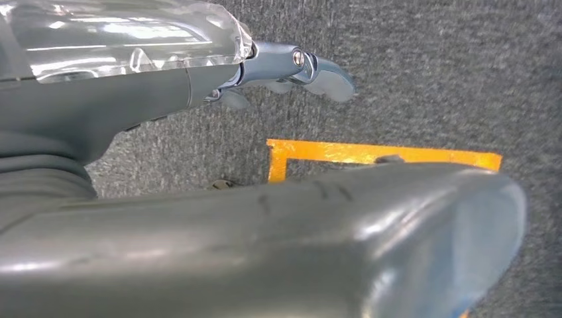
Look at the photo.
The z-distance from the camera to the spot at pixel 505,28 is 258 millimeters.
From where the picture was taken, the spot at pixel 366,61 is about 275 millimeters away.
The estimated depth of the spot at pixel 502,26 from the camera is 258 millimeters.
Between the spot at pixel 366,61 and the spot at pixel 505,28, the distance is 126 millimeters.
